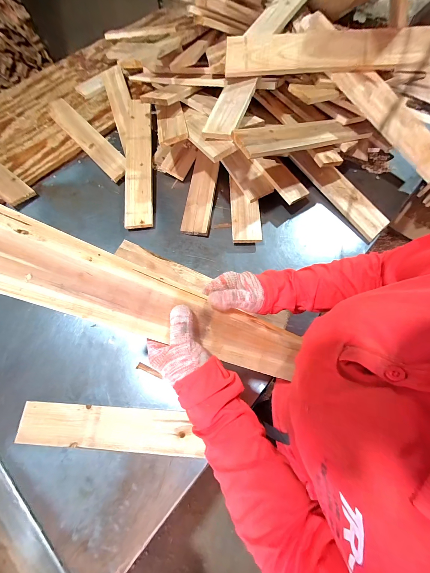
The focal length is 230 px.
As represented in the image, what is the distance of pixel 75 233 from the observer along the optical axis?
2.249 ft

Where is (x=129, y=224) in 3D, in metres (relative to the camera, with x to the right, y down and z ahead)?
(-0.246, -0.177, 0.669)

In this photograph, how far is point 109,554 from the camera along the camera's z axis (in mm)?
427

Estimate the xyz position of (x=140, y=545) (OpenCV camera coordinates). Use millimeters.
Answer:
(-136, 476, 428)

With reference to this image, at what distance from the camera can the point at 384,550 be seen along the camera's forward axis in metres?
0.133

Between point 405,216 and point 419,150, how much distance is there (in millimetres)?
755

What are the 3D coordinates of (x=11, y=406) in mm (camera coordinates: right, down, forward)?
(-459, 271, 528)

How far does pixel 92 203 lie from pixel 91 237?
0.465 ft

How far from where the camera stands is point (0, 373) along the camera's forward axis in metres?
0.557

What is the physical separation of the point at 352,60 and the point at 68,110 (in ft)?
2.946

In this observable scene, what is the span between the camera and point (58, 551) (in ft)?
1.411

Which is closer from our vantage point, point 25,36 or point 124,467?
point 124,467

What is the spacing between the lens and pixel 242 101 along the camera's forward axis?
564 millimetres

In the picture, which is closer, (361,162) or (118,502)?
(118,502)

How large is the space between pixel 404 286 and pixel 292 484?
0.251m

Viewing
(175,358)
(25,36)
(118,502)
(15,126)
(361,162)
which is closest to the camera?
(175,358)

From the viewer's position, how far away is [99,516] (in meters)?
0.449

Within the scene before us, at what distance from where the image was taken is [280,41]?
0.550 m

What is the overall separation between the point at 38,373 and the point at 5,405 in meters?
0.086

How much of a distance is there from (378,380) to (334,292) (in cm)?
18.7

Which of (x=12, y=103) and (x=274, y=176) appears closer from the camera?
(x=274, y=176)

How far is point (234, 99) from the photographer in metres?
0.561

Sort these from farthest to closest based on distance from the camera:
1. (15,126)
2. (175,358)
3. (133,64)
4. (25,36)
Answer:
(25,36)
(15,126)
(133,64)
(175,358)
